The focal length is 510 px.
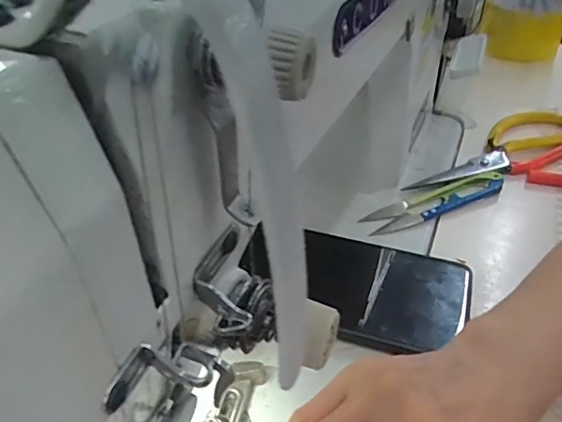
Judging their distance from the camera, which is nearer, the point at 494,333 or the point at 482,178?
the point at 494,333

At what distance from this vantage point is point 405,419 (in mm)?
202

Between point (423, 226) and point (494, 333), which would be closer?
point (494, 333)

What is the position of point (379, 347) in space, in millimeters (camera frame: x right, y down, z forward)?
(57, 79, 295)

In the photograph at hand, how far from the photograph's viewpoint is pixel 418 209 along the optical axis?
1.278ft

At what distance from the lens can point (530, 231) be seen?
1.224 feet

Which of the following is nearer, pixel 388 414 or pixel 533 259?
pixel 388 414

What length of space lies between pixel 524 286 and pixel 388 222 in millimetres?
112

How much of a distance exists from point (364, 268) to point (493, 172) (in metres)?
0.15

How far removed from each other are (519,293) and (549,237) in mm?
98

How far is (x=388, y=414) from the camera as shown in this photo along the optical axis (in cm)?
20.6

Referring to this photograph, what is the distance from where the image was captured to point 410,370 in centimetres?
22.6

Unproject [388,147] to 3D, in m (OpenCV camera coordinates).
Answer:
(0.084, -0.050, 0.402)

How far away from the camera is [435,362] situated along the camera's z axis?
239 mm

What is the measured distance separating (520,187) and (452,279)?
0.13m

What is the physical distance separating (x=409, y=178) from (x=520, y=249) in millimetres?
105

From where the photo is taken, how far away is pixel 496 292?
33.0cm

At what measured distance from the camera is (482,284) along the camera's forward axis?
0.34 m

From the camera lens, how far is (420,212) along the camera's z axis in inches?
15.23

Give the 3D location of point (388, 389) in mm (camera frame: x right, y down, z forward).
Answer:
(45, 75, 215)

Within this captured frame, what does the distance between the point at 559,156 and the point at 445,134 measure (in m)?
0.10

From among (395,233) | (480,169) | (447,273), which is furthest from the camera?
(480,169)

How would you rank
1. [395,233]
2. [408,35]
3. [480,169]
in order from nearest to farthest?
[408,35]
[395,233]
[480,169]
